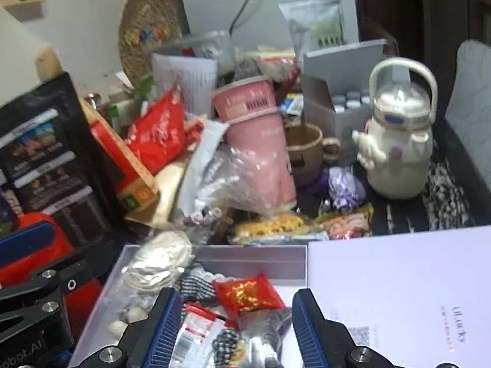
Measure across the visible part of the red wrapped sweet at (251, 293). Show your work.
Real size: about 5.9 cm
Edge pixels: (221, 302), (274, 287)
Apparent size = sqrt((274 - 221)^2 + (302 - 287)^2) = 55 px
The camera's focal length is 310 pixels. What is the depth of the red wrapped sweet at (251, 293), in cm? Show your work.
Depth = focal length * real size / apparent size = 310 * 5.9 / 55 = 33.3 cm
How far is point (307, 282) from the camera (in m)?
0.28
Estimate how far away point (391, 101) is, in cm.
33.2
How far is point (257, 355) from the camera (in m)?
0.23
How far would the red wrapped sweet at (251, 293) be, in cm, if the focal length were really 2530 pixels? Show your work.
Depth = focal length * real size / apparent size = 2530 * 5.9 / 55 = 271.4 cm
